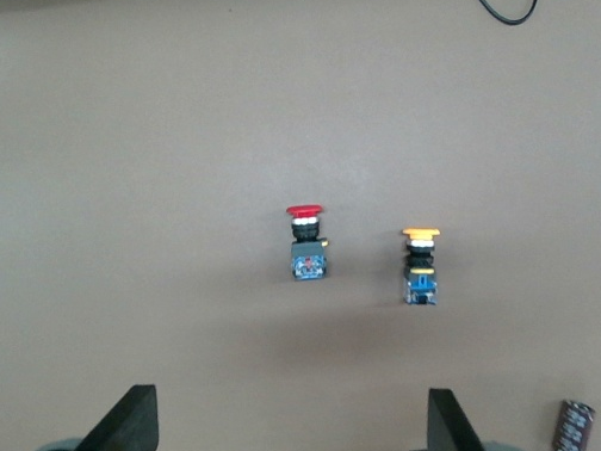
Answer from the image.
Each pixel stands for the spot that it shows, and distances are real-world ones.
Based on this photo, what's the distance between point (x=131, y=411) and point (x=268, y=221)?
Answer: 38 cm
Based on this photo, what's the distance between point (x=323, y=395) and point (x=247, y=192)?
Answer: 24 cm
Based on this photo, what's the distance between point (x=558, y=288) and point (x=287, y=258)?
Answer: 30 cm
